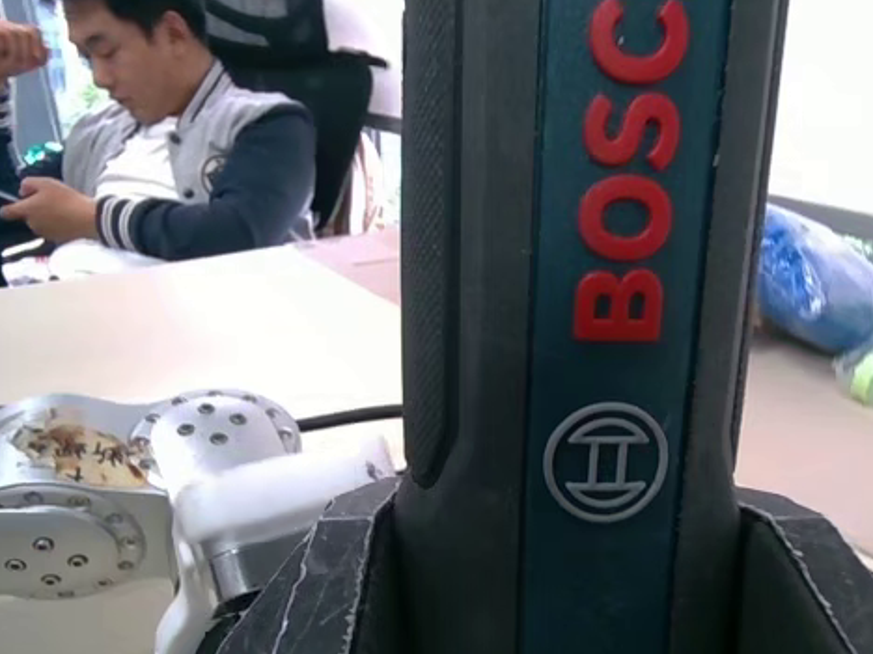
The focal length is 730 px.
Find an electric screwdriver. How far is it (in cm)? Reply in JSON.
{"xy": [588, 114], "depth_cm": 6.1}
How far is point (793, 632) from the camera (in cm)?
6.8
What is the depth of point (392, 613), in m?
0.074
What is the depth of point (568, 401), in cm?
6.6
